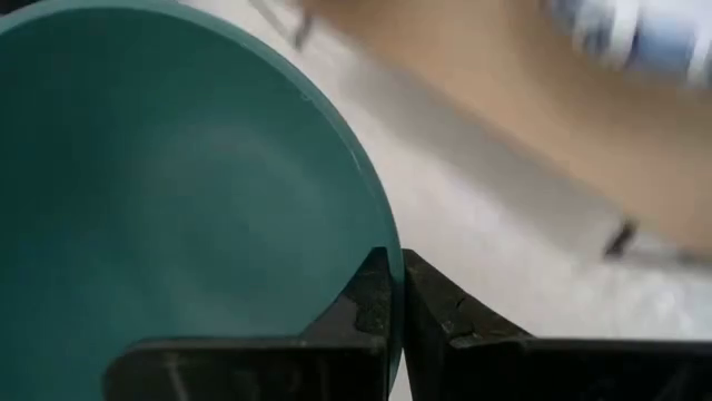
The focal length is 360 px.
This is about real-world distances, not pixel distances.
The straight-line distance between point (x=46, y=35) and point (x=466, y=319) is 0.135 metres.
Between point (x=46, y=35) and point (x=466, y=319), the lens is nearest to point (x=466, y=319).
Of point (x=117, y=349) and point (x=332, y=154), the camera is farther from point (x=117, y=349).
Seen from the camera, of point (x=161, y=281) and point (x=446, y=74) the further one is point (x=446, y=74).
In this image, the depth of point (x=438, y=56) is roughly 0.251 metres.
